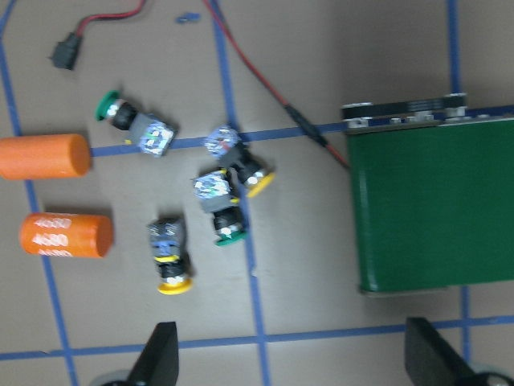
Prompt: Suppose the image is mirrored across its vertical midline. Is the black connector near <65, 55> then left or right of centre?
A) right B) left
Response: A)

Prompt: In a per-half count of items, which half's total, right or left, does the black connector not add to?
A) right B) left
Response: A)

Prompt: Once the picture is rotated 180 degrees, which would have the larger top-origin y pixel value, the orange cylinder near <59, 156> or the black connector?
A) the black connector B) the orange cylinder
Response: A)

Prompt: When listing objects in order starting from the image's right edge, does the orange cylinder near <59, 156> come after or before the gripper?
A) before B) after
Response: B)

